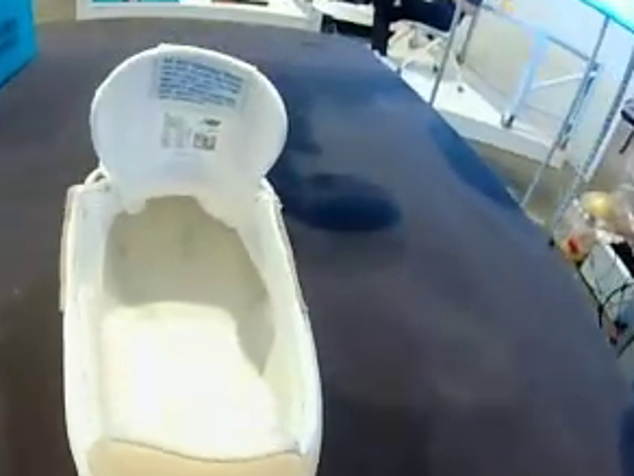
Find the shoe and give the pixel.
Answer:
(185, 366)

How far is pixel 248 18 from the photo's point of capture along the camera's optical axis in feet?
4.632

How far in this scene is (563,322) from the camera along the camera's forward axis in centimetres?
36.0

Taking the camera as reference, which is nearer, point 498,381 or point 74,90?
point 498,381

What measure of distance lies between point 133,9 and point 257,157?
1.467 meters

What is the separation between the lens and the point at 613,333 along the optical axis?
5.987ft

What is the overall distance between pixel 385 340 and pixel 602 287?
209.9 centimetres

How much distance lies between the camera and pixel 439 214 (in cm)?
43.3

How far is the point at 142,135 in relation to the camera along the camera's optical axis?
163 millimetres

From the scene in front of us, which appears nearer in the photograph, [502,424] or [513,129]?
[502,424]

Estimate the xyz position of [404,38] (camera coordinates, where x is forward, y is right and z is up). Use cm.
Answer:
(378.8, 83.1, 180.2)

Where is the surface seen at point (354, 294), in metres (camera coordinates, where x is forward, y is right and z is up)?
(0.312, 0.026, -0.038)

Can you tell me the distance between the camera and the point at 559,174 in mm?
3068

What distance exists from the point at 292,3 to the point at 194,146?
1743mm

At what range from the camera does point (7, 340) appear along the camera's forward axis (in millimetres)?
214

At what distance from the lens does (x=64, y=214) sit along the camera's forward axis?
31.3 centimetres

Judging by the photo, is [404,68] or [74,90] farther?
[404,68]

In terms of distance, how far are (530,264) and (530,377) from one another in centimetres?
14.9
